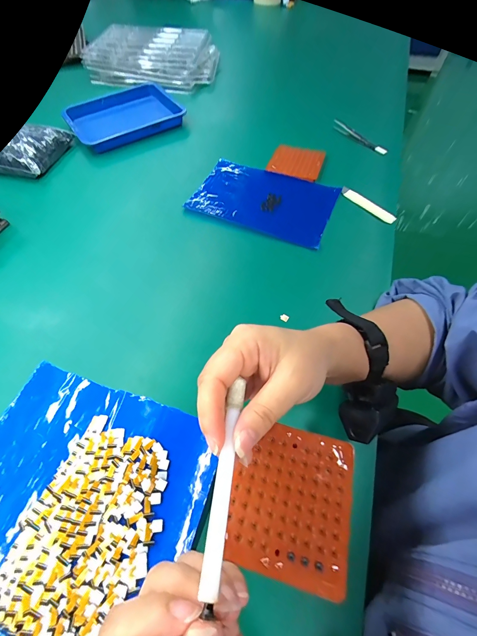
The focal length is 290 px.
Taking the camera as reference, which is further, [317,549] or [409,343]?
[409,343]

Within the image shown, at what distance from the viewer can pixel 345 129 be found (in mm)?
568

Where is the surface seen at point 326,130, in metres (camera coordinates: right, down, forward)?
(0.194, -0.413, 0.633)

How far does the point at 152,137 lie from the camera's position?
58.8 cm

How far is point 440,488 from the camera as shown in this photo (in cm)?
21.6

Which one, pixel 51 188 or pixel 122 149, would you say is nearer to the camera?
pixel 51 188

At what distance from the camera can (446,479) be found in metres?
0.215

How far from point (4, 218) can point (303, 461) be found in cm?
54.2

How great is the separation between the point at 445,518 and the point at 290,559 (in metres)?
0.124

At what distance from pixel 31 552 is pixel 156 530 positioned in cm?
10.4

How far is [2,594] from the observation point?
0.227m

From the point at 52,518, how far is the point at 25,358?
0.559ft

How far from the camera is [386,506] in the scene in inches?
9.98

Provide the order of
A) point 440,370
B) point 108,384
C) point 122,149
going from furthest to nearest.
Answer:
point 122,149
point 108,384
point 440,370

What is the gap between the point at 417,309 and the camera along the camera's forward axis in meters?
0.294

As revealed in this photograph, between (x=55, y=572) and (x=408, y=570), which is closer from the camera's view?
(x=408, y=570)

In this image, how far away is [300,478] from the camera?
202mm

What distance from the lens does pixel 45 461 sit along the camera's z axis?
0.277m

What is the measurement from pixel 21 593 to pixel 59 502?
6.1 centimetres

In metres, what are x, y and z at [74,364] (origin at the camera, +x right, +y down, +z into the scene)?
(-0.186, 0.052, 0.326)

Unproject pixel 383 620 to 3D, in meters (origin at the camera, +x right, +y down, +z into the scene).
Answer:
(0.102, 0.213, 0.203)

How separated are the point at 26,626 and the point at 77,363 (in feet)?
0.698

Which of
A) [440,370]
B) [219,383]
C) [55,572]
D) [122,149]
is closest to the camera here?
[219,383]
